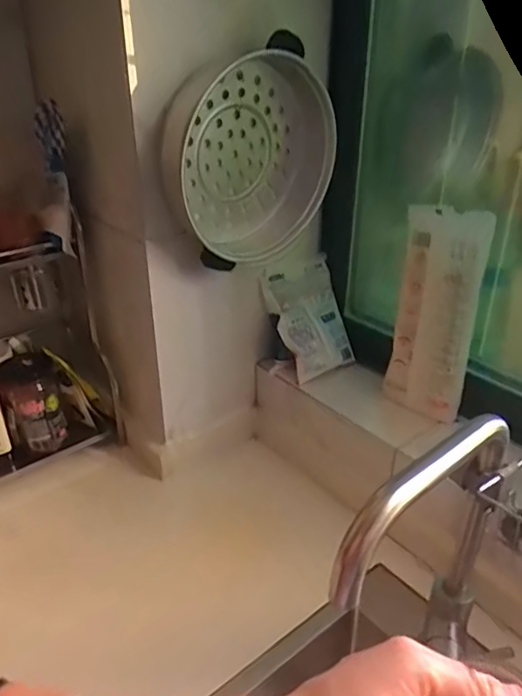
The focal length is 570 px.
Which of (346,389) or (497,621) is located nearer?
(497,621)

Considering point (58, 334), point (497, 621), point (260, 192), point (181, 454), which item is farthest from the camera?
point (58, 334)

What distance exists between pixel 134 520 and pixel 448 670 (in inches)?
28.52

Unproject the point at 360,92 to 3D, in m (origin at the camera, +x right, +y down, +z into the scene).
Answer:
(0.142, -0.364, 0.812)

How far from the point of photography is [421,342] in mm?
810

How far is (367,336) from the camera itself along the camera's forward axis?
39.56 inches

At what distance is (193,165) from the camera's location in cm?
73.0

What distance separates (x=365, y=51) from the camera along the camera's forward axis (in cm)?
79.0

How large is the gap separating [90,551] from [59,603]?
0.262ft

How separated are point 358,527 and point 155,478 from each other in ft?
1.895

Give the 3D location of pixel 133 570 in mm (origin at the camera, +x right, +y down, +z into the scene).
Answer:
(-190, 334, 850)

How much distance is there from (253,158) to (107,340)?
432 millimetres

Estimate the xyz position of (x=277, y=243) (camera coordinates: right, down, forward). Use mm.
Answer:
(24, -152, 833)

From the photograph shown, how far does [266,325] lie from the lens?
3.103ft

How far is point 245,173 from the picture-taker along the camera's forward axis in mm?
805

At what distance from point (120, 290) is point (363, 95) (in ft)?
1.603

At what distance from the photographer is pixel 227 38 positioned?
716 millimetres

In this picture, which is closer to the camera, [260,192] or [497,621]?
[497,621]

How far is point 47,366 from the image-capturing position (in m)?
0.884

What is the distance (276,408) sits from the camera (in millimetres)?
943

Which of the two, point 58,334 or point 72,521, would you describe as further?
point 58,334

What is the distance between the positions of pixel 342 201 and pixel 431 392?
32.3 centimetres

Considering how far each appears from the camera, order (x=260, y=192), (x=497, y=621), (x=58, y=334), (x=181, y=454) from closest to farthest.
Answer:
(x=497, y=621) → (x=260, y=192) → (x=181, y=454) → (x=58, y=334)
